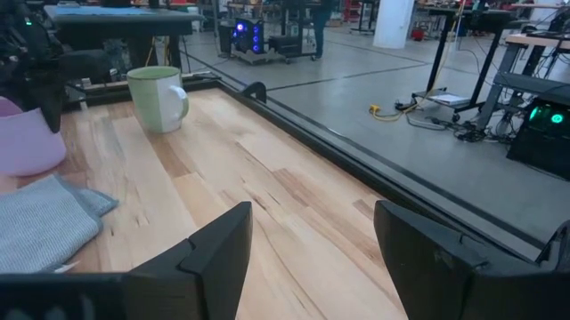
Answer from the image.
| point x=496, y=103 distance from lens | 254.7 cm. |
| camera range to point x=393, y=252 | 9.1 cm. |
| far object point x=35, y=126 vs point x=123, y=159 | Point x=123, y=159. |
